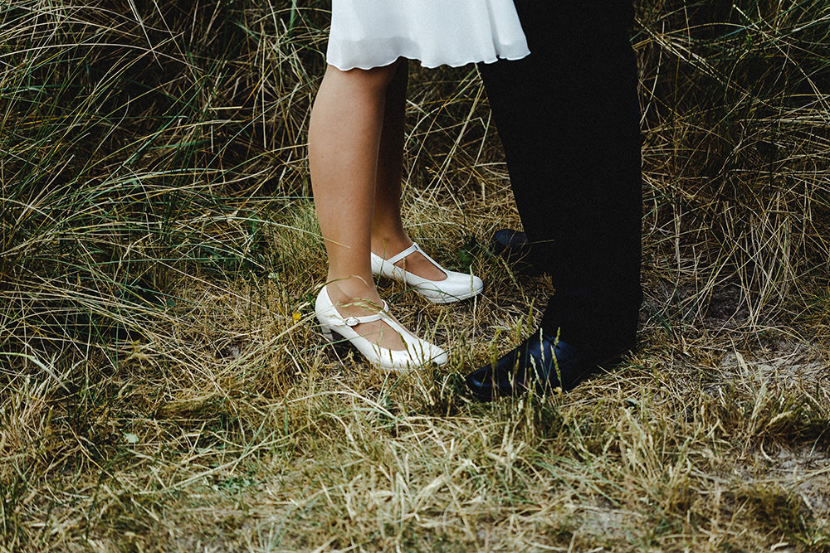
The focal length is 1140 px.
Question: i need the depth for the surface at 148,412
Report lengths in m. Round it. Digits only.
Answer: 1.9

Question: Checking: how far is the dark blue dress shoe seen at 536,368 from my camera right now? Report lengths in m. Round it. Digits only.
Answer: 1.9

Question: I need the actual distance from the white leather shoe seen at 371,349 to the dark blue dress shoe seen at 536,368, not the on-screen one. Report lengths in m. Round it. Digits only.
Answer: 0.3

